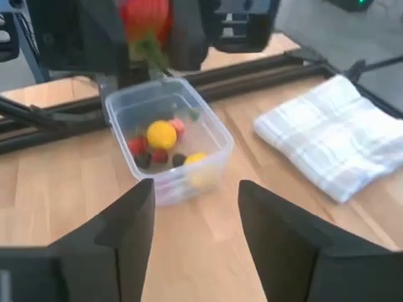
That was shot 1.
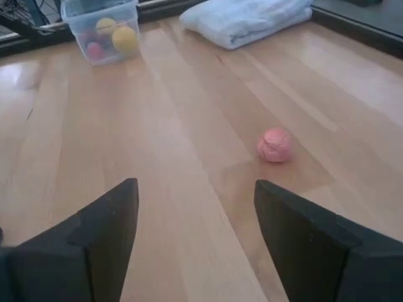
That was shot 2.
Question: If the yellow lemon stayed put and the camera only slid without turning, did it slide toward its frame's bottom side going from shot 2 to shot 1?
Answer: no

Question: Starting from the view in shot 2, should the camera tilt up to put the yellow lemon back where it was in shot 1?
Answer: yes

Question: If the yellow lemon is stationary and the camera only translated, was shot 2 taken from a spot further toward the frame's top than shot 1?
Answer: no

